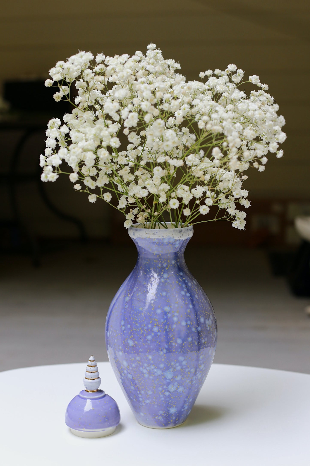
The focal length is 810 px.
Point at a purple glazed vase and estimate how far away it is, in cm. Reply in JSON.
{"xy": [161, 330], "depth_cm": 97.8}
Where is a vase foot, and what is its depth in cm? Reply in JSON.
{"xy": [161, 428], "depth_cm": 101.5}
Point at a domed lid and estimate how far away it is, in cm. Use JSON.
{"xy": [92, 405], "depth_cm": 98.1}
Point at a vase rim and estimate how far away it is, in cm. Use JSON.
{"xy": [161, 232], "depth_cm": 100.2}
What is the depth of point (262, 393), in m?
1.108
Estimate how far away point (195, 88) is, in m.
1.001
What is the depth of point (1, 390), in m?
1.092
